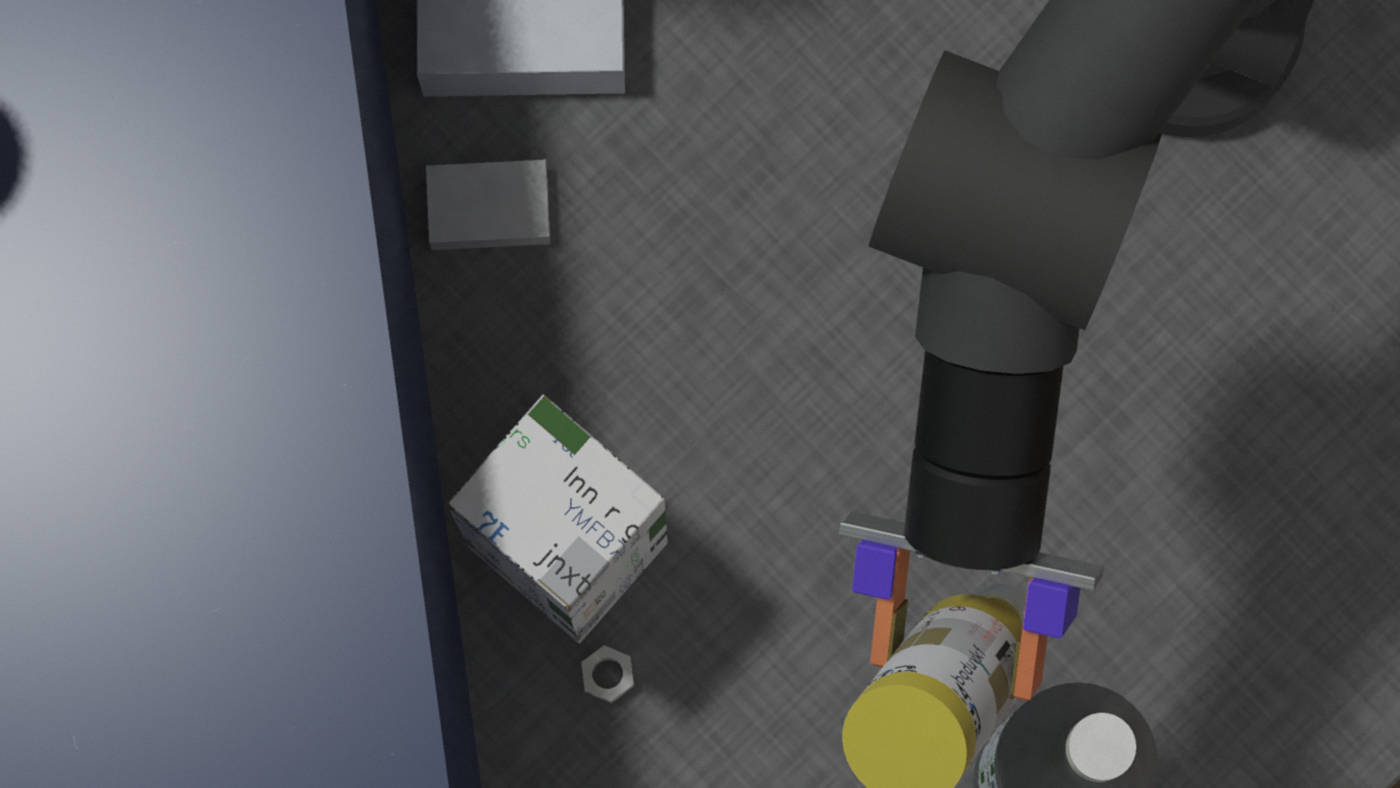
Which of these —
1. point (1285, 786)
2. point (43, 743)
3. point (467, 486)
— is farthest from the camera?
point (1285, 786)

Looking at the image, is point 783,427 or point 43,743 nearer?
point 43,743

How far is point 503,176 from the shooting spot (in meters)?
2.121

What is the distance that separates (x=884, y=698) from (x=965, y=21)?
1.835 feet

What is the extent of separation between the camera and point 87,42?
6.020ft

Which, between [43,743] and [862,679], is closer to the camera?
[43,743]

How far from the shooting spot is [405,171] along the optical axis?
7.030 ft

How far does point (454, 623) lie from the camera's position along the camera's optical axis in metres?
2.050

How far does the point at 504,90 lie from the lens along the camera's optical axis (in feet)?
7.012

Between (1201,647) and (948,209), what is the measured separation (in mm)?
516

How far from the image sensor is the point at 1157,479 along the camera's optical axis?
2117mm

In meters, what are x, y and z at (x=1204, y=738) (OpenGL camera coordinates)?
(0.265, -0.181, -2.097)

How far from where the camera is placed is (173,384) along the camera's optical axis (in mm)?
1811

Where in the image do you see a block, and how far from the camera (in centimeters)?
(488, 204), 211.8 centimeters

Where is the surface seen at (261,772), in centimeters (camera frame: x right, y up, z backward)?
(-19.6, -16.9, -178.4)

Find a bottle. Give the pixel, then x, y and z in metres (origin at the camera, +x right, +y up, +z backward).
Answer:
(938, 693), at (0.102, -0.128, -1.704)

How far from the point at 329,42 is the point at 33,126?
0.141 metres

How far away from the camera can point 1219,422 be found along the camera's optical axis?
6.962ft

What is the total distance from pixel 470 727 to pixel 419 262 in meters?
0.255
